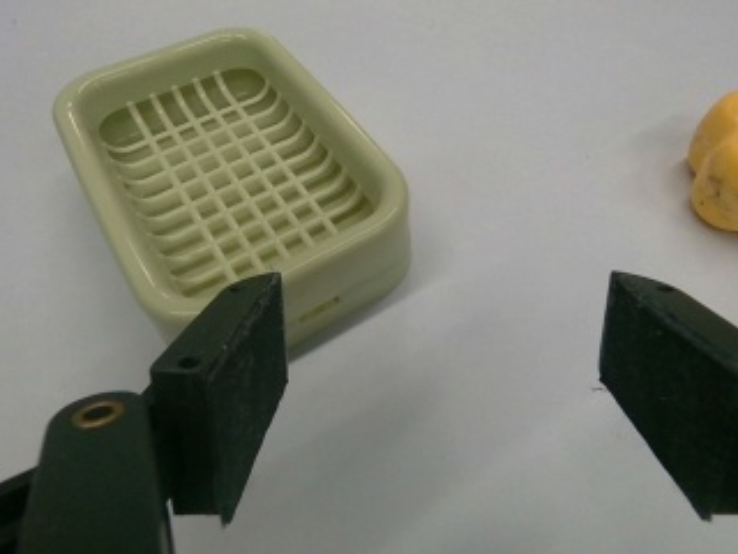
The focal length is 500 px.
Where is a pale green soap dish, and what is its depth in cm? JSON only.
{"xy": [231, 174], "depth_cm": 17.4}
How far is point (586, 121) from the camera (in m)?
0.219
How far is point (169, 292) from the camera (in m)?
0.133
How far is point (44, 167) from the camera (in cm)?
19.8
